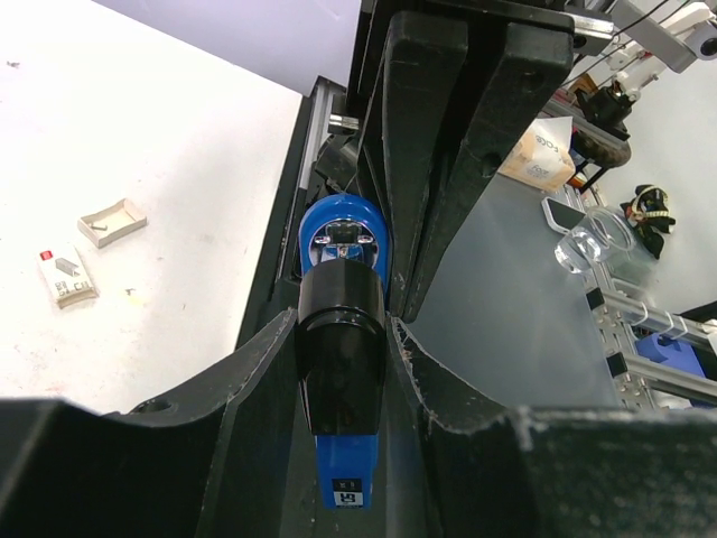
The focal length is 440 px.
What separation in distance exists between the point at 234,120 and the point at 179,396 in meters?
0.576

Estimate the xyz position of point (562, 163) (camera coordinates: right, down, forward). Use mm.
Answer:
(375, -201, 795)

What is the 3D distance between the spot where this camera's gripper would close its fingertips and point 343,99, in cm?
11.3

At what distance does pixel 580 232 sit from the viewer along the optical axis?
2.374 feet

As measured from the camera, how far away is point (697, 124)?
7.429 feet

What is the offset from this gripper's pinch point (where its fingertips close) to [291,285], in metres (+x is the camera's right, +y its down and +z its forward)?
(-0.066, -0.005, 0.337)

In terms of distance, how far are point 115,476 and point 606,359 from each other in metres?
0.754

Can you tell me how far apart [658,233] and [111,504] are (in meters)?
2.809

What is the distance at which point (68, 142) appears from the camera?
0.461 m

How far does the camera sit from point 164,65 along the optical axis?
59.1 cm

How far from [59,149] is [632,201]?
2.741 m

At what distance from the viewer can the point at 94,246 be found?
0.412 metres

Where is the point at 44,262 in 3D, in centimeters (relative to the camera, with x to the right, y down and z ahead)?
(-26.4, -0.9, 36.8)

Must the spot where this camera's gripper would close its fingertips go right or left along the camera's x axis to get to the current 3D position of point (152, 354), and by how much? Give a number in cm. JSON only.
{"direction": "left", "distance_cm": 17.2}

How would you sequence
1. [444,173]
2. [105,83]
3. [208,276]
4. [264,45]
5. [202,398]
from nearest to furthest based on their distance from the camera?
[202,398] → [444,173] → [208,276] → [105,83] → [264,45]

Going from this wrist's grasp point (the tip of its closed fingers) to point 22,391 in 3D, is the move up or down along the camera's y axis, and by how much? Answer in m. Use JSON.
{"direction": "down", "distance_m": 0.071}

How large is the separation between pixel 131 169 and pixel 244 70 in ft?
0.914

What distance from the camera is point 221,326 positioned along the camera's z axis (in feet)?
1.391

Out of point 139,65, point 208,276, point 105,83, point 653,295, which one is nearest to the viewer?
point 208,276

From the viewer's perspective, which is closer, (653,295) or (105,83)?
(105,83)

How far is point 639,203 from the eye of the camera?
95.11 inches

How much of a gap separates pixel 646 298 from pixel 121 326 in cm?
254.8

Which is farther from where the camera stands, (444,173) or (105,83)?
(105,83)

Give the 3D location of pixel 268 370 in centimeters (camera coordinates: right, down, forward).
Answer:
(-1.9, 2.0, 9.4)

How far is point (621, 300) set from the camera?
0.720 m

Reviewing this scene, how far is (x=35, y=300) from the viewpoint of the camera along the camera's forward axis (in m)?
0.365
